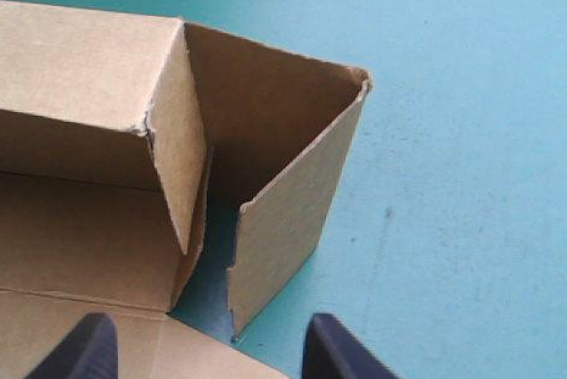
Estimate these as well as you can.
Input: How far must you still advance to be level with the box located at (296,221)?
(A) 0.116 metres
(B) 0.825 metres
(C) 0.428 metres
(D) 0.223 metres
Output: D
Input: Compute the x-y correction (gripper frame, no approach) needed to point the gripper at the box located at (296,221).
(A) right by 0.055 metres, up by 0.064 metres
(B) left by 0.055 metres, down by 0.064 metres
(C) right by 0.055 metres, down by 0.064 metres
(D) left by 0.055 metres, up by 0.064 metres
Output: C
